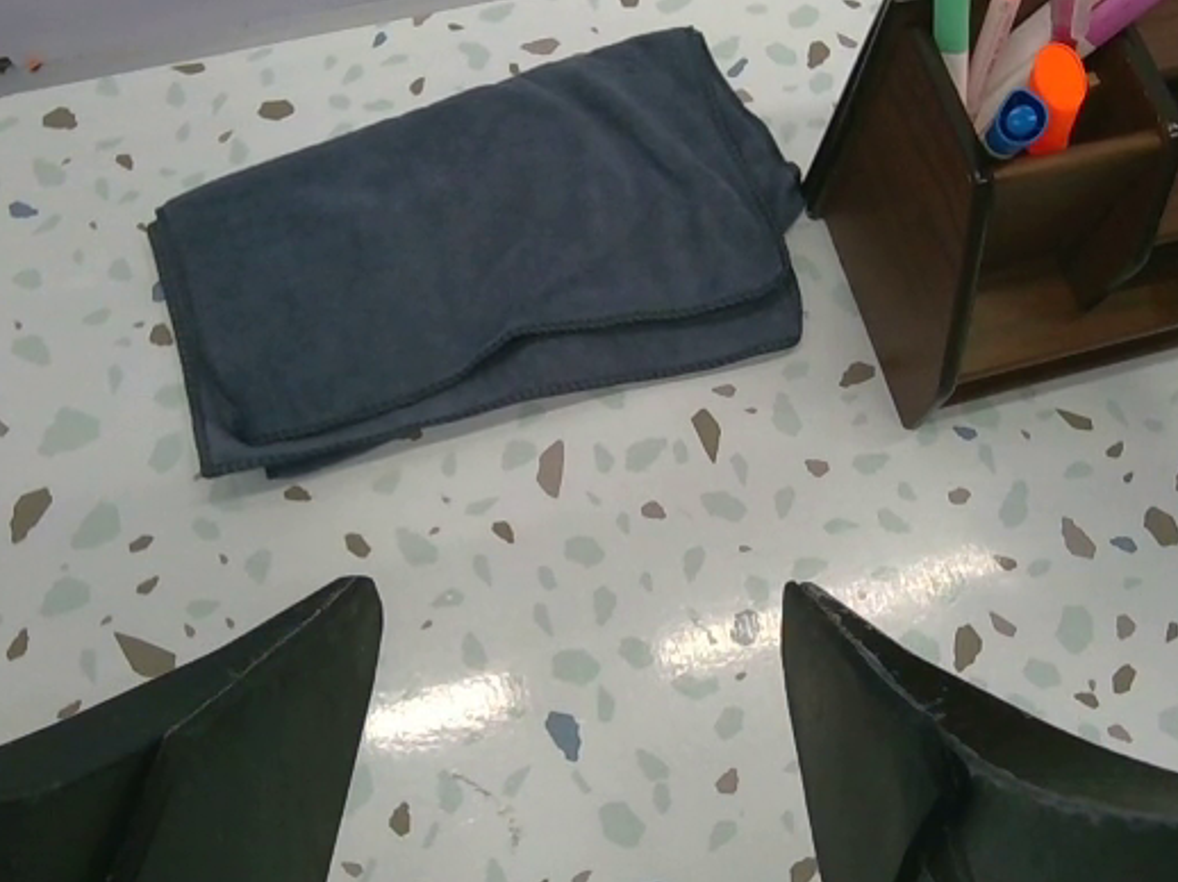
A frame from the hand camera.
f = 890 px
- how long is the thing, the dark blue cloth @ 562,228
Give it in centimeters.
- 31.2 cm
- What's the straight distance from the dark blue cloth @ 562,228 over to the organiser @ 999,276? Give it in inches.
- 8.0 in
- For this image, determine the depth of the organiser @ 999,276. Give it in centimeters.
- 39.0 cm
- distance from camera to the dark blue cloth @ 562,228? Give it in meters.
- 0.436 m
